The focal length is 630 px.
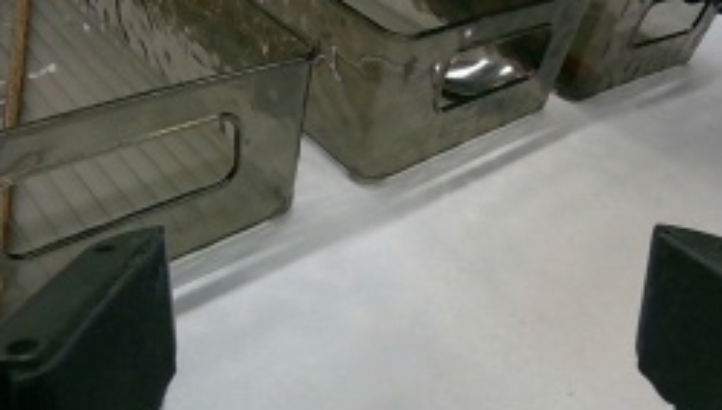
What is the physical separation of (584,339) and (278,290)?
0.398ft

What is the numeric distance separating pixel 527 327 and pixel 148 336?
185mm

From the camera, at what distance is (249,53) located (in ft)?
0.844

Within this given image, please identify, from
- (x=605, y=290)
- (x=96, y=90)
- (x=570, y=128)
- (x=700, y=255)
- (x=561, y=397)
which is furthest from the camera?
(x=570, y=128)

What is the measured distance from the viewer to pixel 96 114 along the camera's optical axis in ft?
0.582

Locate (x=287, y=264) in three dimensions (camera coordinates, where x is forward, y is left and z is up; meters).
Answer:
(0.250, 0.029, -0.024)

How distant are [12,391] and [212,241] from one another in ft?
0.612

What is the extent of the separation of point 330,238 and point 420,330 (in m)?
0.057

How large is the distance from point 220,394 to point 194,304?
3.9 centimetres

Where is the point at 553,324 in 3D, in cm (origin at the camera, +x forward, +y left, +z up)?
(24.9, -7.7, -4.8)

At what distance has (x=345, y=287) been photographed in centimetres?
24.6

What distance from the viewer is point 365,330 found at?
0.759 ft

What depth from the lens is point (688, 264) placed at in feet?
0.286

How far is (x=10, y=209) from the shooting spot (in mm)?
241

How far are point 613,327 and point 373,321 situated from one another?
0.099 m

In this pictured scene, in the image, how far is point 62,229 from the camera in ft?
0.791

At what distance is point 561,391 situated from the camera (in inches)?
8.85

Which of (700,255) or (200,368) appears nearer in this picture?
(700,255)

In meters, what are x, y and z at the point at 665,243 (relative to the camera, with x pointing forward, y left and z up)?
(0.092, -0.045, -0.006)

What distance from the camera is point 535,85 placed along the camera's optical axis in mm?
345

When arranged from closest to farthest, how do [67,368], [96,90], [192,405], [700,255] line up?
[67,368]
[700,255]
[192,405]
[96,90]

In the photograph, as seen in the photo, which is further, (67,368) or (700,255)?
(700,255)
